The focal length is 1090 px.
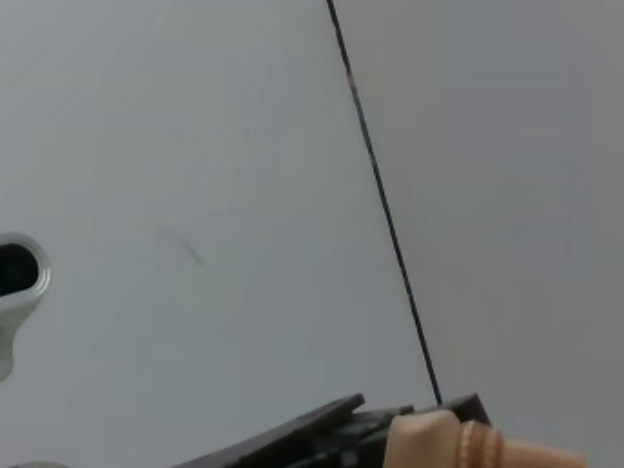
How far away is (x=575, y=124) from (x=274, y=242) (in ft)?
0.81

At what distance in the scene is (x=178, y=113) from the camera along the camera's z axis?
831 mm

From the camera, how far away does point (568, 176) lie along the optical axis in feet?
2.37

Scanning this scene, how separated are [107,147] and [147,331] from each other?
0.458 ft

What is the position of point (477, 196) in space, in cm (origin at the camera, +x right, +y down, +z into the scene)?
(11.9, -2.7, 80.2)

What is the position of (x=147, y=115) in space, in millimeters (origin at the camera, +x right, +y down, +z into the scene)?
(-124, -90, 822)

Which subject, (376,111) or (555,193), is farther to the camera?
(376,111)

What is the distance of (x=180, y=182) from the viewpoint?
82.4cm

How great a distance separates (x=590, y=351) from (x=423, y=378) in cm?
17.3

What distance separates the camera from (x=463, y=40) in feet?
2.59

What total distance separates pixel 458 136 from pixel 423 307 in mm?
148

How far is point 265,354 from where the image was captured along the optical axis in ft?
2.72

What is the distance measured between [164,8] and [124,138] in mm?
110

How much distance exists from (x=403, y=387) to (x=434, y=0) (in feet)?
0.97

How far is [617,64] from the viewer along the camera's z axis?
26.50 inches

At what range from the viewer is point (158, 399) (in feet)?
2.60

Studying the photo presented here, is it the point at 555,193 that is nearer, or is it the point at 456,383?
the point at 555,193

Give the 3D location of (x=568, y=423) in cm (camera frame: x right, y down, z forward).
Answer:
(17.1, 12.7, 76.1)

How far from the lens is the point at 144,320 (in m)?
0.80

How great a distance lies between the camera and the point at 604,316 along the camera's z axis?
2.343ft

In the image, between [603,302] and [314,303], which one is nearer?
[603,302]
